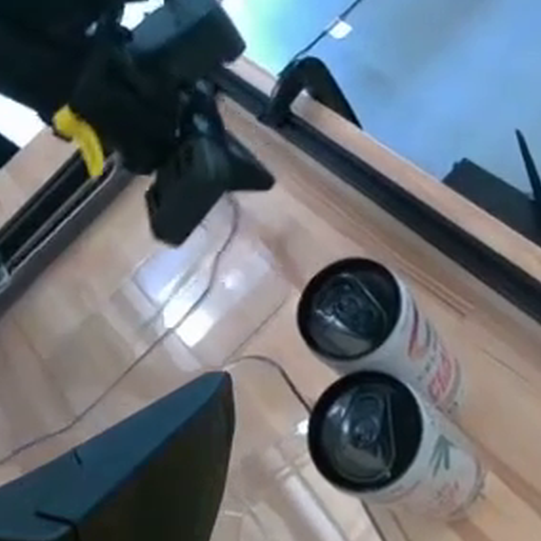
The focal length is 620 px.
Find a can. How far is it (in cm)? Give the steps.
Location: (391, 452)
Edges: (359, 497), (431, 407)
Apparent size = sqrt((431 - 359)^2 + (497 - 407)^2) = 115 px
Actual size: about 4.9 cm
Distance = focal length * actual size / apparent size = 620 * 4.9 / 115 = 26.4 cm
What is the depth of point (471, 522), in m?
0.388
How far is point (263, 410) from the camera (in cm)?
47.3
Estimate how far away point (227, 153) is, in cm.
35.4
